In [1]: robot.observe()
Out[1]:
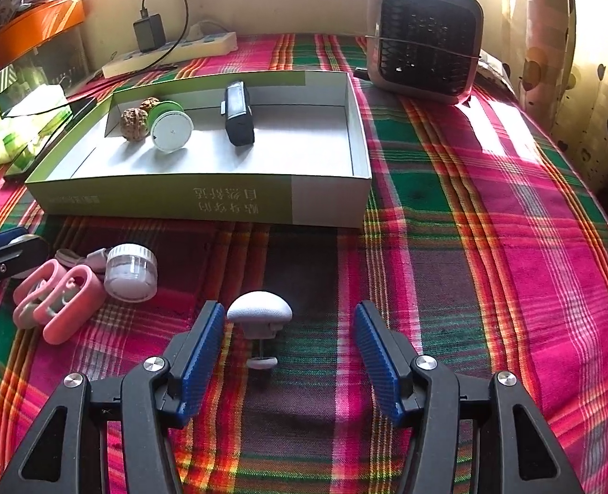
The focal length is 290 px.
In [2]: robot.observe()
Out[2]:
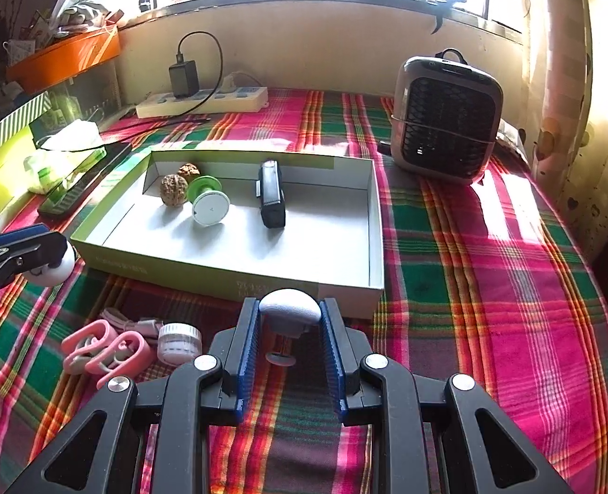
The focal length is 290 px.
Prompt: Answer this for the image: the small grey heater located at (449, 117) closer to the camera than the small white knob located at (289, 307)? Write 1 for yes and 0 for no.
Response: 0

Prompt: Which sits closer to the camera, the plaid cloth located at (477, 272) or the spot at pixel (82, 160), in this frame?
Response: plaid cloth located at (477, 272)

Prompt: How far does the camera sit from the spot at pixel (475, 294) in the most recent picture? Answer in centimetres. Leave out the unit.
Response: 19.8

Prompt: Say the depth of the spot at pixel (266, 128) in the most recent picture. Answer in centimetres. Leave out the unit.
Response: 38.6

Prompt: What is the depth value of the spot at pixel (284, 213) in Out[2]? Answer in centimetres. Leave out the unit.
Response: 23.4

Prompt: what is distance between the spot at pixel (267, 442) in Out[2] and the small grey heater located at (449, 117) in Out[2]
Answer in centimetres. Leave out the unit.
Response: 30.9

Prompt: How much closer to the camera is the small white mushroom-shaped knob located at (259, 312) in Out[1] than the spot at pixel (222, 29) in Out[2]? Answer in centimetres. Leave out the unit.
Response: 33.3

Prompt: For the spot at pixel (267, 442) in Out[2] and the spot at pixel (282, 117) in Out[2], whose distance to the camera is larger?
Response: spot at pixel (282, 117) in Out[2]

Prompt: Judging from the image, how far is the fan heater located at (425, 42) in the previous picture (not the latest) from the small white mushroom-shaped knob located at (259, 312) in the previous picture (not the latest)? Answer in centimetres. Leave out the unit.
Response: 27.3

